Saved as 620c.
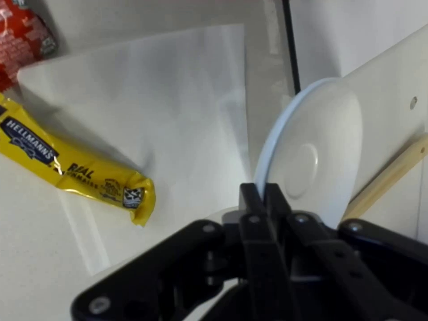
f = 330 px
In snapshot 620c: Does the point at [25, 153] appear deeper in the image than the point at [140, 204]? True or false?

False.

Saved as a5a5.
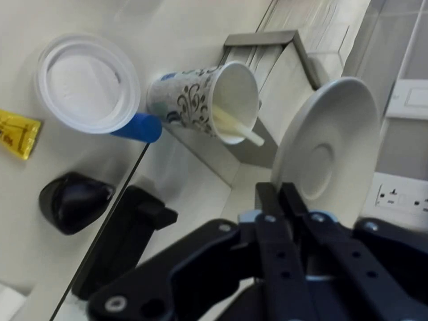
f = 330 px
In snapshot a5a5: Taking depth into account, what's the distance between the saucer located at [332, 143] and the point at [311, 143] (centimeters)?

2.1 centimetres.

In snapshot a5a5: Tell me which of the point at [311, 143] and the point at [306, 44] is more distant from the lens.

The point at [306, 44].

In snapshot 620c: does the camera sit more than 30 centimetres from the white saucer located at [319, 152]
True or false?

False.

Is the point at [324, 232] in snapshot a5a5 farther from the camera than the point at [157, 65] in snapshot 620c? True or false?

False.

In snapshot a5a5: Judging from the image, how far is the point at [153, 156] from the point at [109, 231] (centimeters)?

10.5 centimetres.

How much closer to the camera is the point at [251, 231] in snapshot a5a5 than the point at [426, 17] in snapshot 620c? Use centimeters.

18.3 centimetres.

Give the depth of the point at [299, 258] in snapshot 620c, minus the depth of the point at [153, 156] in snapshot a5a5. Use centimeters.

-30.1 centimetres.

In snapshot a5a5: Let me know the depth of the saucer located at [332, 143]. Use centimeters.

20.4 centimetres.

